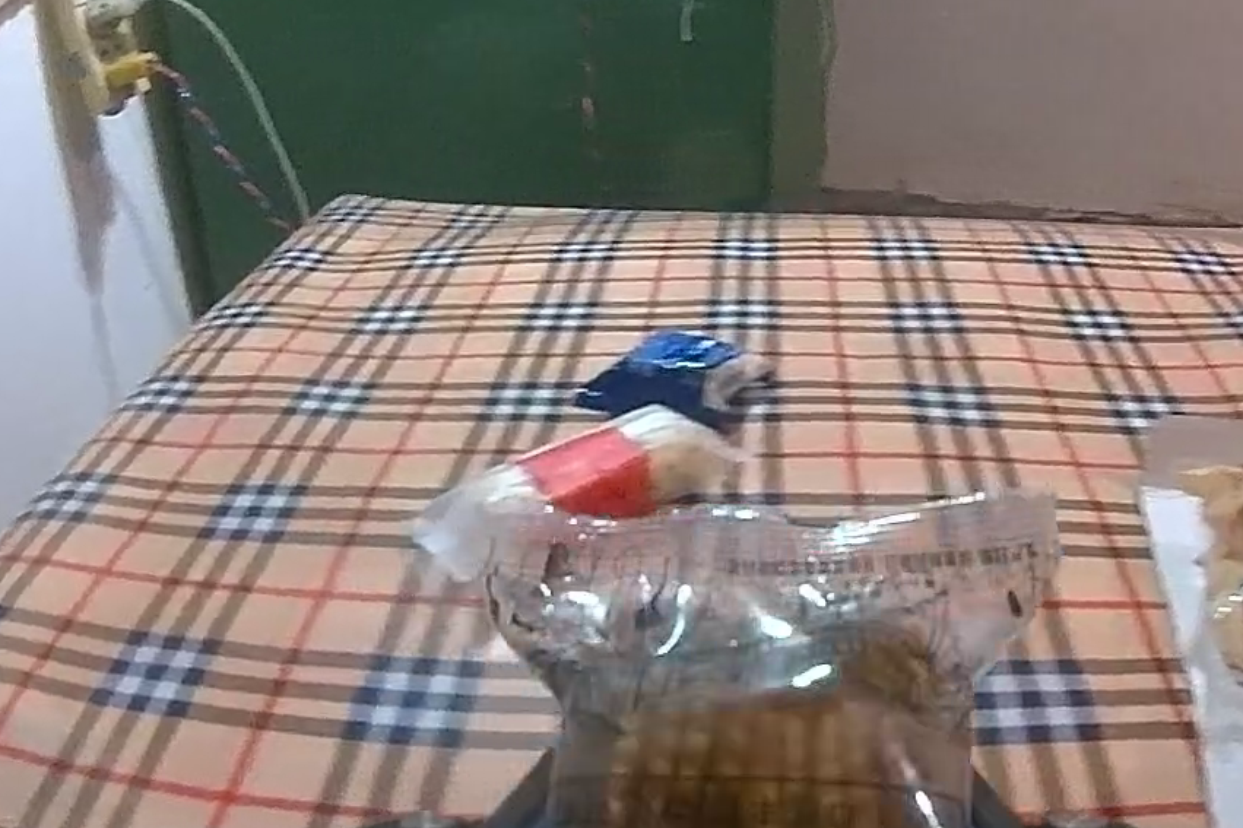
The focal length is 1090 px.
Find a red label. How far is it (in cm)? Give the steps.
Position in the image: (598, 475)
Endpoints: (523, 471), (649, 471)
Apparent span = 649 − 523 = 126 px
Physical span ≈ 4.7 cm
Depth = focal length × physical span / apparent span = 1090 × 4.7 / 126 = 40.7 cm
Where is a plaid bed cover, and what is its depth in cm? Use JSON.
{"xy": [208, 633], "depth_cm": 35.5}
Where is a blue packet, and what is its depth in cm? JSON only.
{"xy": [703, 376], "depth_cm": 46.2}
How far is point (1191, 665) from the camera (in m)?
0.345
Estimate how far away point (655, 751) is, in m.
0.112
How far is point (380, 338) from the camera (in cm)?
55.9
